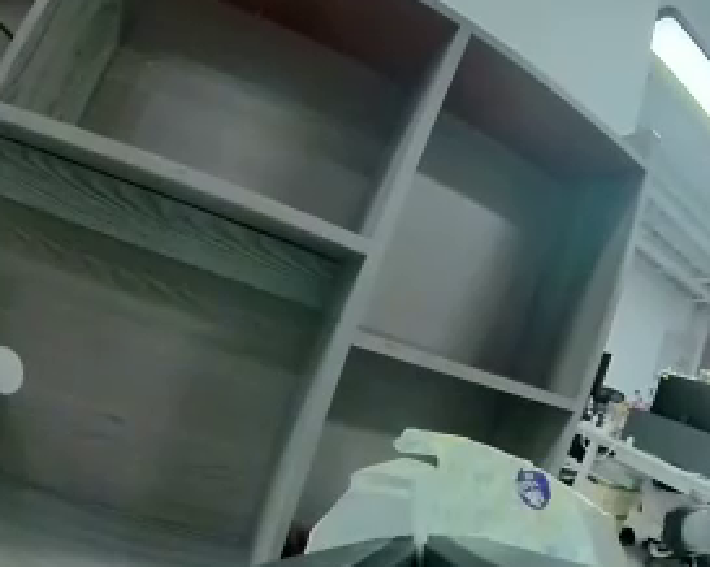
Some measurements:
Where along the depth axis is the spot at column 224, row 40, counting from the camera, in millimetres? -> About 387 millimetres
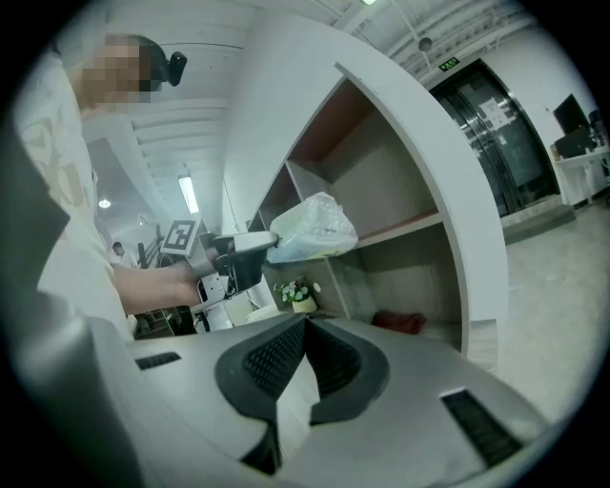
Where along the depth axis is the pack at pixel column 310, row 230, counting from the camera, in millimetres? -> About 207 millimetres
